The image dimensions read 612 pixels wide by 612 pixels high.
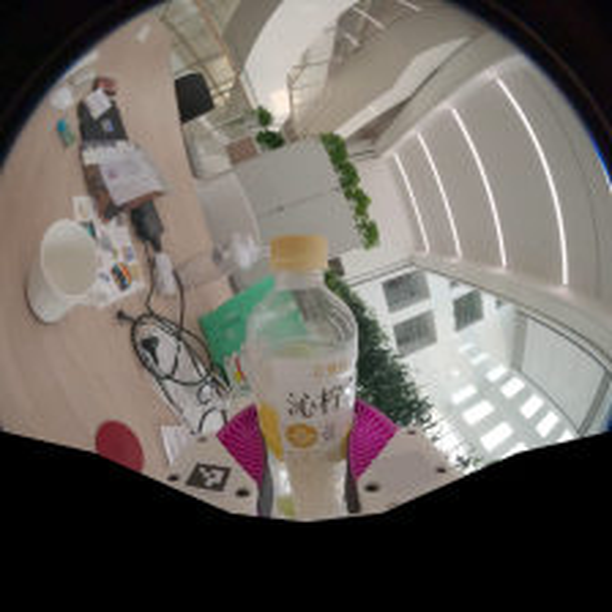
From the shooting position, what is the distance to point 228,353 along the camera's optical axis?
551 millimetres

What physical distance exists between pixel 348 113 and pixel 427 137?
2.200 metres

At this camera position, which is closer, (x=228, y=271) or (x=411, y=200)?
(x=228, y=271)

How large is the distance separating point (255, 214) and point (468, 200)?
514.8cm

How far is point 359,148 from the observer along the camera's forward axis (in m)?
6.150

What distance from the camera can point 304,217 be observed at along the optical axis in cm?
275.7

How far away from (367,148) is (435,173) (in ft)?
7.819

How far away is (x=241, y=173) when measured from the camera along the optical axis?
2.531m

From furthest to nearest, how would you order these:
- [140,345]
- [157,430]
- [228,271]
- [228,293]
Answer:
[228,293] > [228,271] > [140,345] > [157,430]

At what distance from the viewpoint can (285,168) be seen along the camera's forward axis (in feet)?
8.423

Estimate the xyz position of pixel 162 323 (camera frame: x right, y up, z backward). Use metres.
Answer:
(-0.279, -0.037, -0.404)

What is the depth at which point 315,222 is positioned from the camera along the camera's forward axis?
279.0 centimetres

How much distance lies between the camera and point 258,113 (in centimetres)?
240.9

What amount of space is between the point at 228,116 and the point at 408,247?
251.04 inches

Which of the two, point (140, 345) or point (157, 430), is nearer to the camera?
point (157, 430)

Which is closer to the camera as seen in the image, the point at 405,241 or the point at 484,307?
the point at 484,307

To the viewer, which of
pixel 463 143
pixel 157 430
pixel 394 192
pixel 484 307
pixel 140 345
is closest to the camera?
pixel 157 430

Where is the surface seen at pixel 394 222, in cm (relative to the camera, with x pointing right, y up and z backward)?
(276.7, 256.5, -681.4)

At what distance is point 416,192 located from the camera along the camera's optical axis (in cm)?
621.2

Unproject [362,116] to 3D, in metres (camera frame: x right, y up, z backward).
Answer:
(1.497, 5.060, -4.755)

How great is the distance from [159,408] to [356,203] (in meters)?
3.080

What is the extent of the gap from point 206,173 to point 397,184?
5852 mm

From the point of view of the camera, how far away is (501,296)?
4111 millimetres
